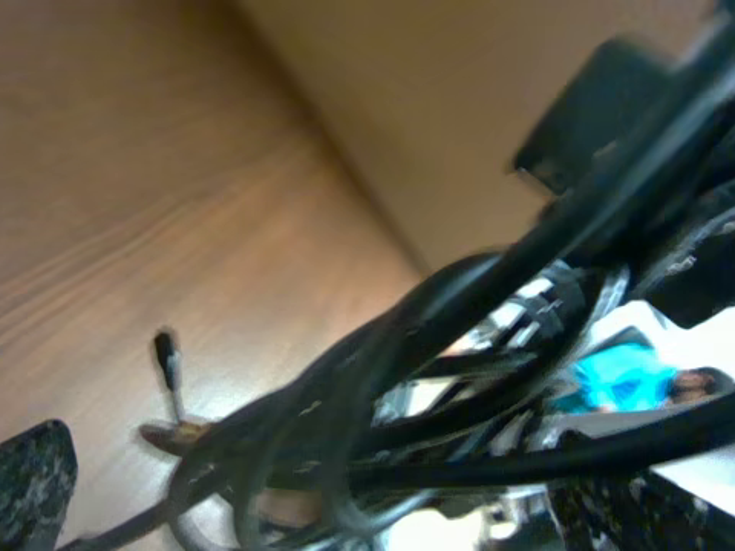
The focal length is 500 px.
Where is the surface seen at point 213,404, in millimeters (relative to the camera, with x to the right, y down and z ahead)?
(-138, 115, 433)

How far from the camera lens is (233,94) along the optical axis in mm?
689

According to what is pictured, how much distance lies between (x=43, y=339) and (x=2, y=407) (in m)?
0.055

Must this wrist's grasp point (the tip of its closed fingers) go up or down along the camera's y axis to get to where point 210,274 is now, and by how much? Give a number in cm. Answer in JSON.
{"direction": "up", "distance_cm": 3.5}

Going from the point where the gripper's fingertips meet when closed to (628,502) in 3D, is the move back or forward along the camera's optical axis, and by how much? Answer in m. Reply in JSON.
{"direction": "back", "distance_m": 0.017}

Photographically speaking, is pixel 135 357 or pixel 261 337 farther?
pixel 261 337

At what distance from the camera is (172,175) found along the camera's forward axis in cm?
51.5

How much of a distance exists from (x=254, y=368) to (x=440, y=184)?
0.563 meters

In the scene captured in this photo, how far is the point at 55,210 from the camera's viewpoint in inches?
15.04

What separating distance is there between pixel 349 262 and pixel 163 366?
0.396 m

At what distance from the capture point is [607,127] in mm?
193

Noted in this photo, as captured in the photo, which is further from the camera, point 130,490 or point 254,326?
point 254,326

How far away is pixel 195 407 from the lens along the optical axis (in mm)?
415

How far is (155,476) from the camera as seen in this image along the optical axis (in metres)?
0.360

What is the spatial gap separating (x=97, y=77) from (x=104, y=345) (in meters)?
0.292

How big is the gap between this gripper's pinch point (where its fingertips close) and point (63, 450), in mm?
47

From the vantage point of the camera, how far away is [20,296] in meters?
0.331

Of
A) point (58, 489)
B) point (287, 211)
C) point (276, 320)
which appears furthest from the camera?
point (287, 211)

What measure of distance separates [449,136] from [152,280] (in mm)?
613

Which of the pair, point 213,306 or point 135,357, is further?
point 213,306

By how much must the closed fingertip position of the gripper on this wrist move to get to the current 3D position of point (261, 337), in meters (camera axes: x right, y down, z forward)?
(-0.104, 0.032, 0.428)

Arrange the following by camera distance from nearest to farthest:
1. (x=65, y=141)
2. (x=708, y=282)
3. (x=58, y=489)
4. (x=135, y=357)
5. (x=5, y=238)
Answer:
1. (x=58, y=489)
2. (x=708, y=282)
3. (x=5, y=238)
4. (x=135, y=357)
5. (x=65, y=141)

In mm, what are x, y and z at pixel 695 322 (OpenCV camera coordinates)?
(125, 18, 201)

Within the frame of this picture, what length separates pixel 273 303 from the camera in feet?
1.851

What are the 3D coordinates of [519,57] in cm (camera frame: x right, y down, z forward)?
(23.6, -34.2, 79.9)

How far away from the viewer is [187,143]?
0.559 metres

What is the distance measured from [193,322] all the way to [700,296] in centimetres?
38.8
